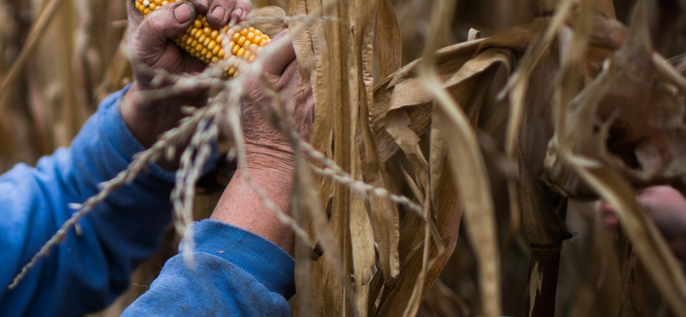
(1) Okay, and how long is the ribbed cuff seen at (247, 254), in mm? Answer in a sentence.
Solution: The longest visible dimension of the ribbed cuff seen at (247, 254) is 88 millimetres.
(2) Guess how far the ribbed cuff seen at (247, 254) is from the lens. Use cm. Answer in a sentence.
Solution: The ribbed cuff seen at (247, 254) has a depth from the camera of 65.3 centimetres.
